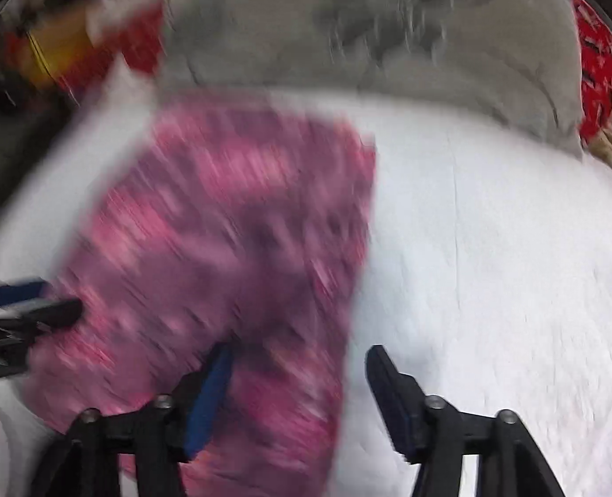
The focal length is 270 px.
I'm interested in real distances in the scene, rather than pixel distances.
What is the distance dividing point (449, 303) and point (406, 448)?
106mm

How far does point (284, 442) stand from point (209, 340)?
0.173 ft

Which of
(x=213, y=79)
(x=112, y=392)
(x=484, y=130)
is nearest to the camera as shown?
(x=112, y=392)

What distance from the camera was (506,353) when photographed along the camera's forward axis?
12.3 centimetres

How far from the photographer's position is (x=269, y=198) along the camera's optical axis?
5.74 inches

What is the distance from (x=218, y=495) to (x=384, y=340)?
0.118 m

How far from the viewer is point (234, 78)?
29.2cm

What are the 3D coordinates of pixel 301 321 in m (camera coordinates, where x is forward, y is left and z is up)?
(0.104, 0.002, -0.028)

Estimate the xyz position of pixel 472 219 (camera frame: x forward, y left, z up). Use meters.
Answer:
(0.174, -0.123, 0.024)

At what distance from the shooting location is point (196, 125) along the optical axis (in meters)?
0.192

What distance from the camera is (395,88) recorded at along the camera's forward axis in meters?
0.257

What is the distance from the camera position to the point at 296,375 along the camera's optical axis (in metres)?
0.094

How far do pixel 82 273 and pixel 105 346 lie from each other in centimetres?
5.7

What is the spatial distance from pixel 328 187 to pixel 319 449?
13.1 centimetres

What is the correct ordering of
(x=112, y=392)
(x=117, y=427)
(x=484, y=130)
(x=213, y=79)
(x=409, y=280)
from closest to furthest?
(x=117, y=427)
(x=112, y=392)
(x=409, y=280)
(x=484, y=130)
(x=213, y=79)

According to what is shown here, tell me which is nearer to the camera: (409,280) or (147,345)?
(147,345)

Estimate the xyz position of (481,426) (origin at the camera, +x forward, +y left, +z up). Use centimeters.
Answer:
(6.0, -5.8, -5.5)

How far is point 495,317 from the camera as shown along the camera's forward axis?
0.445ft

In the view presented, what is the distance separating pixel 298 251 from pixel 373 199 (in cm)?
9.0

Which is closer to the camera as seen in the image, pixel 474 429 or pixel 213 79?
pixel 474 429

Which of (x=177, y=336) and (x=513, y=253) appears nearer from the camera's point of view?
(x=177, y=336)

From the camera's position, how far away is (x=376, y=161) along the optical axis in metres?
0.209

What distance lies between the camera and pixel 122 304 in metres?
0.115
